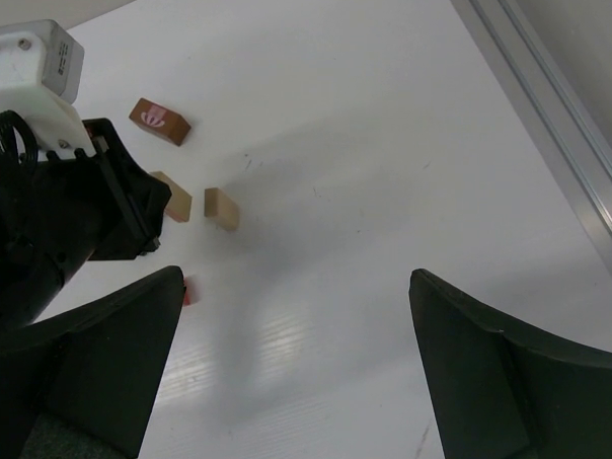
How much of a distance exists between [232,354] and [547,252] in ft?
1.082

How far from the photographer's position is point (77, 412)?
0.276 feet

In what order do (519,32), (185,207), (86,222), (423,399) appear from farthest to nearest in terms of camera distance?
(519,32), (185,207), (423,399), (86,222)

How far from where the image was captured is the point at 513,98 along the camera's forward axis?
42.8 cm

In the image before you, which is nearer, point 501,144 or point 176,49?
point 501,144

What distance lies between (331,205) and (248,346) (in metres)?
0.170

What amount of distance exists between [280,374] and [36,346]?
1.128ft

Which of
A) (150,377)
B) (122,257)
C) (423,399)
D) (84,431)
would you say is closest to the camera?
(84,431)

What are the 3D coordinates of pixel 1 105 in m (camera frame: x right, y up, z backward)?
(-0.164, 0.067, -0.213)

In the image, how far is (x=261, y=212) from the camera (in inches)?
17.33

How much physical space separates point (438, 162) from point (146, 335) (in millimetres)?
373

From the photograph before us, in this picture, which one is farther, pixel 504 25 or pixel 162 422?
pixel 504 25

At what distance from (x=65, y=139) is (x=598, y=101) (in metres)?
0.500

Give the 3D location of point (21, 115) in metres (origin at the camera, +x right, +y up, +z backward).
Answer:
(-0.156, 0.063, -0.218)

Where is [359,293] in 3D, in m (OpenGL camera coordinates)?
(0.054, -0.064, -0.403)

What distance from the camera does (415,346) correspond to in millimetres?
383

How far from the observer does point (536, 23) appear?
0.466 meters

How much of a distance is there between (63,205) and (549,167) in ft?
1.422

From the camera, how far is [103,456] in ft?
0.311

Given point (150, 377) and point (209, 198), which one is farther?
point (209, 198)

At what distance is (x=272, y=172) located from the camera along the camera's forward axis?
1.475ft

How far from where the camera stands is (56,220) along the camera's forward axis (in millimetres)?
228

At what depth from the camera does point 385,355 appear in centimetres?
38.5
